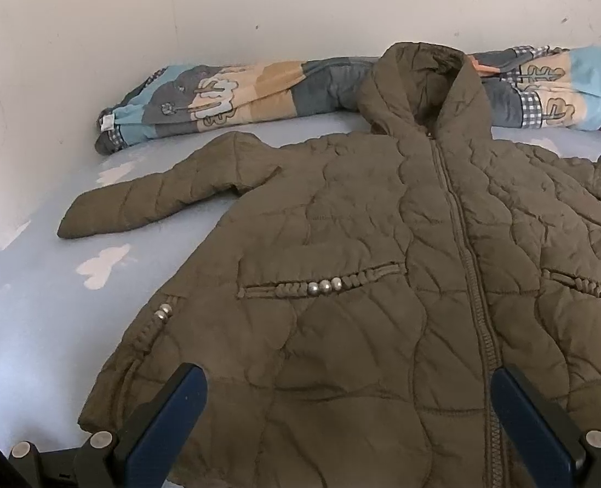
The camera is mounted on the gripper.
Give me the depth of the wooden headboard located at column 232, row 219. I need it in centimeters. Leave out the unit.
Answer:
not visible
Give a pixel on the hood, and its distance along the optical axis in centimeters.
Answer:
column 422, row 83, 65.2 cm
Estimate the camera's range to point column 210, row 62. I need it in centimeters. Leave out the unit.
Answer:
123.3
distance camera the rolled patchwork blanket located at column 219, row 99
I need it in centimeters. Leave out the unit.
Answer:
82.1
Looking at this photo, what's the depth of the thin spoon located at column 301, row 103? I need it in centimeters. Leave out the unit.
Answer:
not in view
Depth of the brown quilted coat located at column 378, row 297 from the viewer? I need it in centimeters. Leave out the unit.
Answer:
24.3
